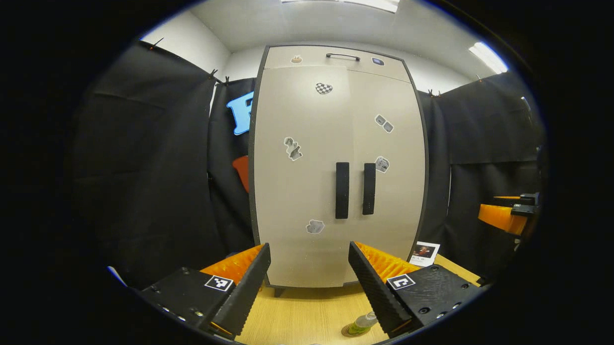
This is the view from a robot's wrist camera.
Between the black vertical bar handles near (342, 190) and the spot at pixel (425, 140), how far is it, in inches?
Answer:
Estimated: 12.1 in.
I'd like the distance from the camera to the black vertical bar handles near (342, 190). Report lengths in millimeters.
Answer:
Roughly 365 mm.
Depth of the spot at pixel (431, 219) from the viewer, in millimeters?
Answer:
About 946 mm.
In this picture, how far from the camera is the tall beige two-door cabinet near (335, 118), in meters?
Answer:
Approximately 0.369 m.
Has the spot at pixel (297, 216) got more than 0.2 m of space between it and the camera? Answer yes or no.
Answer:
Yes.
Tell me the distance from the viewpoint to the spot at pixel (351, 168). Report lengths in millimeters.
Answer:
Approximately 374 mm.
